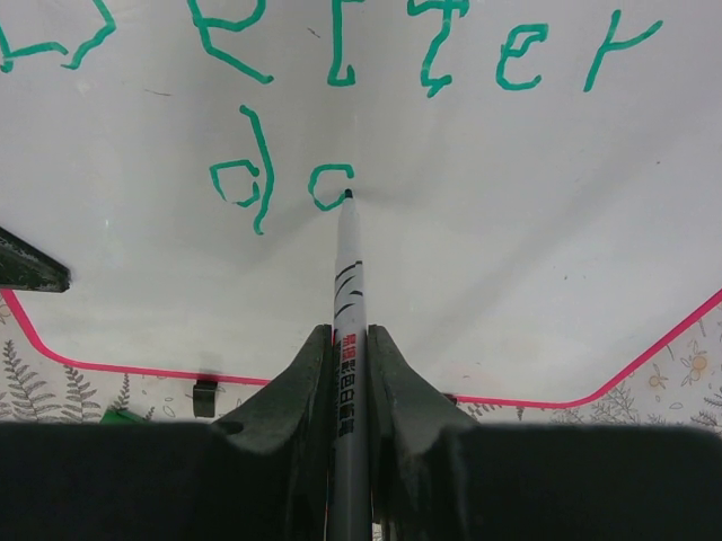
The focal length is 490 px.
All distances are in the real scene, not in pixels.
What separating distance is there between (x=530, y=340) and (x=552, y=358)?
2.6cm

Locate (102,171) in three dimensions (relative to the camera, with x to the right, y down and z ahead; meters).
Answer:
(-0.096, -0.037, 0.179)

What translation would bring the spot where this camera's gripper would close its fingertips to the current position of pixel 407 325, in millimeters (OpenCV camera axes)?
(28, 9, 107)

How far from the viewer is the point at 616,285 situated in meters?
0.232

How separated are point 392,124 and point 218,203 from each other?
0.075m

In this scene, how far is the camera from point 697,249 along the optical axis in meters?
0.214

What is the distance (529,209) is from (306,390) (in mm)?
137

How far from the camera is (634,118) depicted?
0.543 feet

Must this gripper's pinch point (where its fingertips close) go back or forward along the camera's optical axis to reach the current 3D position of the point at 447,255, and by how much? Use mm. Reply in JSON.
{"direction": "forward", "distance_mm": 66}

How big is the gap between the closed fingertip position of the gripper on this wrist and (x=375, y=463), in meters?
0.058

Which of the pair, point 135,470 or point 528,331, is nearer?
point 135,470

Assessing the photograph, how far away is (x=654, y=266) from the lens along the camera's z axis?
0.222 metres

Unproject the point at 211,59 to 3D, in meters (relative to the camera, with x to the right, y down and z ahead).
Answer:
(-0.046, -0.064, 0.148)

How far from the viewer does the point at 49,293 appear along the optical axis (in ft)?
0.766

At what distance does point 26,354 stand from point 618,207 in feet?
1.107

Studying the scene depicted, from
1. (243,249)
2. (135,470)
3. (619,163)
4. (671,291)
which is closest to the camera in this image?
(135,470)

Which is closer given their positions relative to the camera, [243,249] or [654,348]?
[243,249]

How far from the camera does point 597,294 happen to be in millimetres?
237

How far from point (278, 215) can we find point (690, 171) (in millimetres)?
158

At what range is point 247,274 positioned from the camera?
22.4cm

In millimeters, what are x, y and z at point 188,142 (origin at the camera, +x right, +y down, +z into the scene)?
(-60, -45, 170)

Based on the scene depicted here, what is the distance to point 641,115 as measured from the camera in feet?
0.540

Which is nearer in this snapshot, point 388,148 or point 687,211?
point 388,148

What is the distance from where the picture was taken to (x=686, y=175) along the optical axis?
0.184 m

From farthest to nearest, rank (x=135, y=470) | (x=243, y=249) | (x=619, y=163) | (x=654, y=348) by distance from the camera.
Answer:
1. (x=654, y=348)
2. (x=243, y=249)
3. (x=619, y=163)
4. (x=135, y=470)

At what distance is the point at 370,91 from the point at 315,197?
48mm

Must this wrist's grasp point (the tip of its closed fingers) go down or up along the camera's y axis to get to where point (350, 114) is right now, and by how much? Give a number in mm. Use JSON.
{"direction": "up", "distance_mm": 72}
